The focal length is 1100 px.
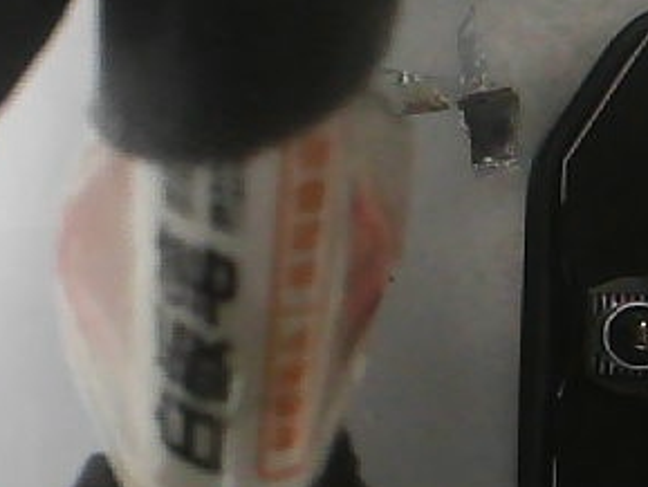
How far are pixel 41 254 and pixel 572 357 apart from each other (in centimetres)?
68.8

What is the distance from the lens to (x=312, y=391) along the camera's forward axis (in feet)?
0.297

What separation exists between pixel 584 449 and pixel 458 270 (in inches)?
9.02

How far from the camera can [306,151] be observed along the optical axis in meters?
0.078

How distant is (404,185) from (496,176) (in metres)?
0.997

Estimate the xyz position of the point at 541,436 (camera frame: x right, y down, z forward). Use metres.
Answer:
(0.189, 0.169, 0.981)

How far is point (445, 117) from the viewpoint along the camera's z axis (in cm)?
109.5

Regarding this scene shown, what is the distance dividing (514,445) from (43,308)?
79.3 centimetres

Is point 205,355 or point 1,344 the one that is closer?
point 205,355

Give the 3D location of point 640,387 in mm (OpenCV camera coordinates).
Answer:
(245, 112, 882)

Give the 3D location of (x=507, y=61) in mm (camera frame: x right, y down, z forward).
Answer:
(176, -175, 1098)

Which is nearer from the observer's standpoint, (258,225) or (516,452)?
(258,225)

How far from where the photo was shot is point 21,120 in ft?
1.072

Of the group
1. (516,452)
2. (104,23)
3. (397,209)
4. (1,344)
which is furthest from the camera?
(516,452)

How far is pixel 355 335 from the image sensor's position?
9.8 cm

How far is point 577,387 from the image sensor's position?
92.4 centimetres

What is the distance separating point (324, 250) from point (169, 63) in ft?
0.063

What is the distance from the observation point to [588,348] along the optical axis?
0.919m

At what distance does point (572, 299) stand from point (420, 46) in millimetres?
310

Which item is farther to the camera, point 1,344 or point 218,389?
point 1,344

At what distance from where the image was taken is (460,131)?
109.2 cm

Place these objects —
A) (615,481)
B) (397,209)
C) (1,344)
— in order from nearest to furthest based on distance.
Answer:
(397,209) < (1,344) < (615,481)

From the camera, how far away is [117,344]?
0.091m
